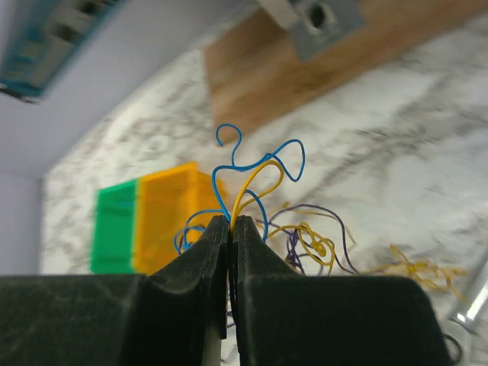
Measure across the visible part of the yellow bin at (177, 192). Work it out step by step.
Physical size ≈ 15.2 cm
Opposite edges: (133, 246), (199, 171)
Size in pixels = √((199 − 133)² + (246 − 171)²) = 100 px
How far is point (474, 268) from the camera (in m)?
0.29
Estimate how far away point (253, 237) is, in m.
0.11
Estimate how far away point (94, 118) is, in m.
0.74
